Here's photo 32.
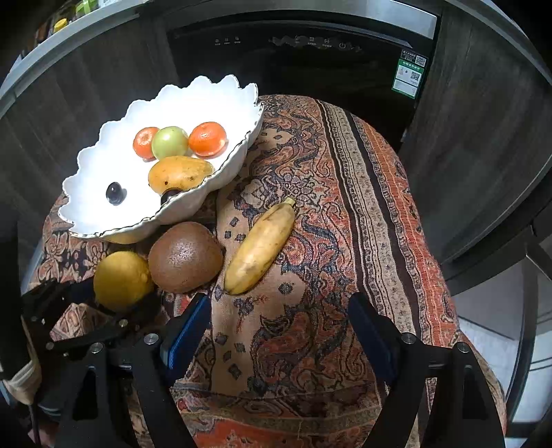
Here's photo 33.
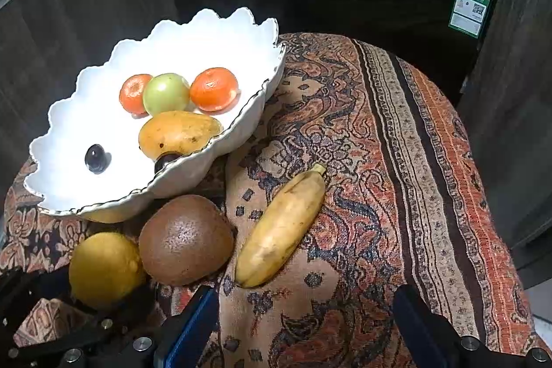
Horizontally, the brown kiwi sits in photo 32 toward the left.
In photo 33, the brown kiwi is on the left.
